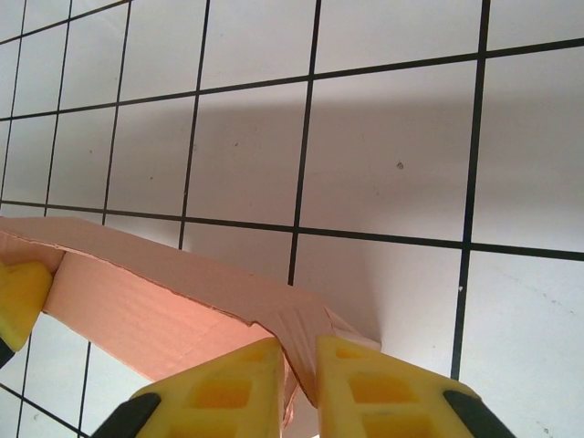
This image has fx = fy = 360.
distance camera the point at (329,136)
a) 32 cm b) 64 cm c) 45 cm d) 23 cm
d
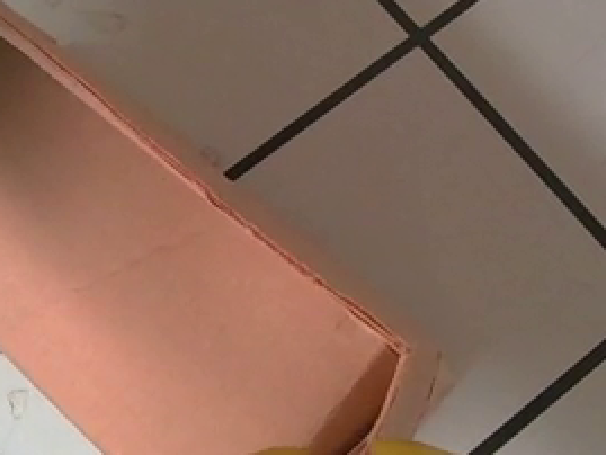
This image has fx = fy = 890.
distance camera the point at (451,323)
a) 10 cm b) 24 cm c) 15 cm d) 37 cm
b
